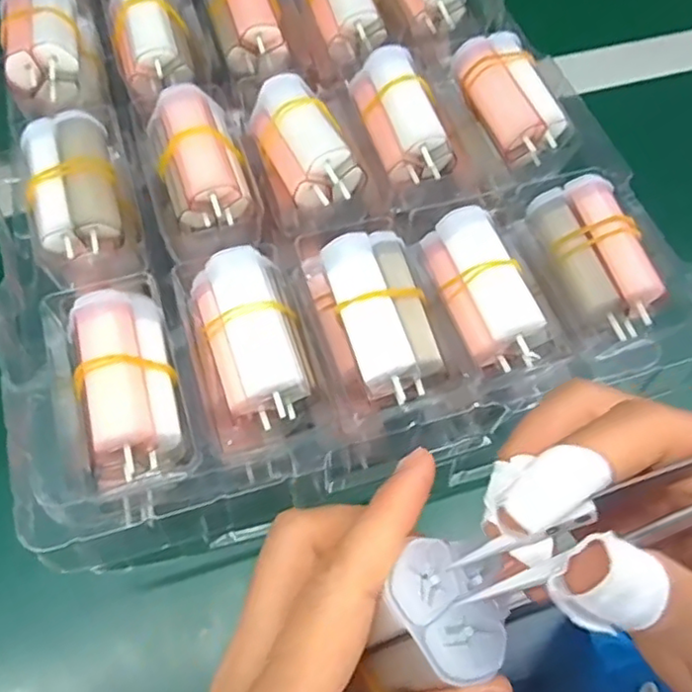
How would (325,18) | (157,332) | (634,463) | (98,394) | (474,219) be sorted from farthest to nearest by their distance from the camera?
(325,18), (474,219), (157,332), (98,394), (634,463)

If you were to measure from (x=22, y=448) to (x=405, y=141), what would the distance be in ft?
0.693

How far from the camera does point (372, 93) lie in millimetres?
308

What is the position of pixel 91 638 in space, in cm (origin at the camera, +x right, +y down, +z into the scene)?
(-11.4, 13.1, 27.3)

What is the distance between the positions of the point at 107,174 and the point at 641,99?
830 millimetres

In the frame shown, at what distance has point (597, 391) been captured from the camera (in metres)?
0.183

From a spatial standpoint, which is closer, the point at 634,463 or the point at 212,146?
the point at 634,463

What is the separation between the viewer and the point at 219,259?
9.57 inches

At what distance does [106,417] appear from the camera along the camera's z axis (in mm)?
213

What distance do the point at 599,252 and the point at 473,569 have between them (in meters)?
0.153

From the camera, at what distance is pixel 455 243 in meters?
0.266

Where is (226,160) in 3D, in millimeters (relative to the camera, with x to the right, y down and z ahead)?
(-54, -83, 276)

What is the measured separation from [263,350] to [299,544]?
0.083m

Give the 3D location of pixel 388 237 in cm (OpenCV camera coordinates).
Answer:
(1.7, -4.4, 25.5)

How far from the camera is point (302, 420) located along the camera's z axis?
295 millimetres

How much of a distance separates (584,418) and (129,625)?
0.718 ft

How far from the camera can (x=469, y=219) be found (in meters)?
0.267

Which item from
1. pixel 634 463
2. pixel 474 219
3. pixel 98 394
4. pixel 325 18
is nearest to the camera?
pixel 634 463

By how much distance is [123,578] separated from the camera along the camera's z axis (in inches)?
11.26

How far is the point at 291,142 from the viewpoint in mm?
275

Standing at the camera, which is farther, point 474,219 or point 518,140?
point 518,140

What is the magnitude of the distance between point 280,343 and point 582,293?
128 mm
